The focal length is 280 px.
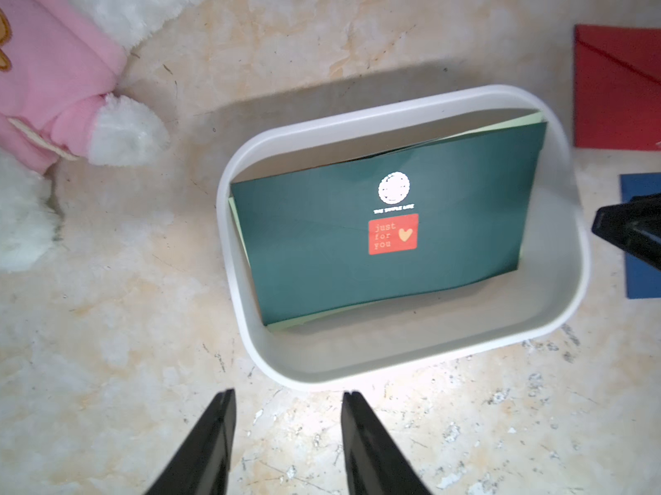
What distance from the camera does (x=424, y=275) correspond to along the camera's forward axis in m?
0.231

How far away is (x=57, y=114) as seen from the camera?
169 mm

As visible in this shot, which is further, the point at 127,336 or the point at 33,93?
the point at 127,336

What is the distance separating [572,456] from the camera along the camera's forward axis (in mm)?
286

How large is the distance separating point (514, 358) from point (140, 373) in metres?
0.335

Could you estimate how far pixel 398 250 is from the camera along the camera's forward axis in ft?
0.711

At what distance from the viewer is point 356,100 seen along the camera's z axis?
0.260 metres

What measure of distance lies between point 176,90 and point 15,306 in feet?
0.732

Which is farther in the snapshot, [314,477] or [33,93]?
[314,477]

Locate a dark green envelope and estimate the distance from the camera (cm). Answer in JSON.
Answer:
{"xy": [381, 265], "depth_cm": 21.9}

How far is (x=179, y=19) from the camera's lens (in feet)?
0.764

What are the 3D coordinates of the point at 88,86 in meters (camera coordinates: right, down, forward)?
(-0.173, -0.108, 0.176)

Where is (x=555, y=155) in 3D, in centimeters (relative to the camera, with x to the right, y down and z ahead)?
(15.1, -5.9, 21.1)

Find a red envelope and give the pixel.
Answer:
(634, 86)

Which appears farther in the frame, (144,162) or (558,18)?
(558,18)

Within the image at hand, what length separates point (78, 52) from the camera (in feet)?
0.549

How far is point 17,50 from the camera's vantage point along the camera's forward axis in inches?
5.75

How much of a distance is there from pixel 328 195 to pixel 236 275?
0.078 meters

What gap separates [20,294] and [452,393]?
1.272 feet
